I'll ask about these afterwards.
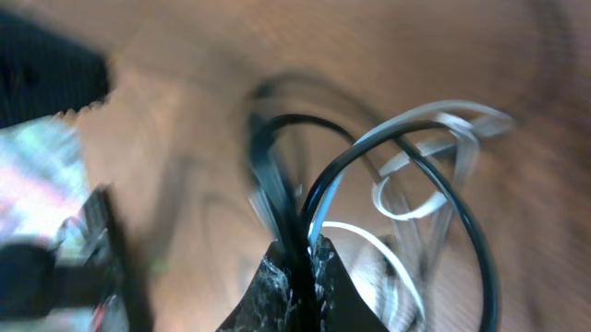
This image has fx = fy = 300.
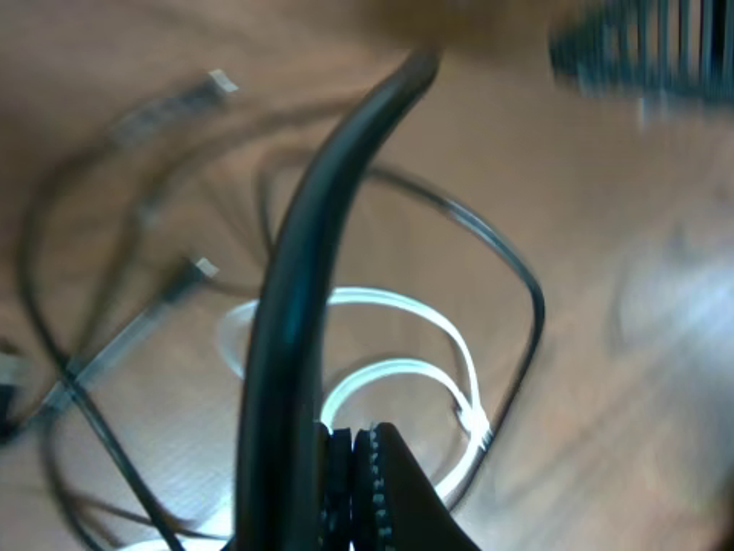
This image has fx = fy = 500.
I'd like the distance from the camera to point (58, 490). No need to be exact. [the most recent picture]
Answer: approximately 8 inches
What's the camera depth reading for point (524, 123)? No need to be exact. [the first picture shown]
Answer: approximately 9 inches
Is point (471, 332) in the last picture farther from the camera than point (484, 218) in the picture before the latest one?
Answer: yes
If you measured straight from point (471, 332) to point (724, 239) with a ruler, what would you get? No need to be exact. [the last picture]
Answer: approximately 10 inches
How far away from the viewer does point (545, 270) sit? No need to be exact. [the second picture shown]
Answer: approximately 13 inches
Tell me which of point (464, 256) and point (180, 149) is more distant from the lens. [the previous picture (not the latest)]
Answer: point (180, 149)
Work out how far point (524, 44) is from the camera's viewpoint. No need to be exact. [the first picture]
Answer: approximately 9 inches
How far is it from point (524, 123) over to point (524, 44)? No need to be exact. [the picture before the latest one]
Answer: approximately 3 inches
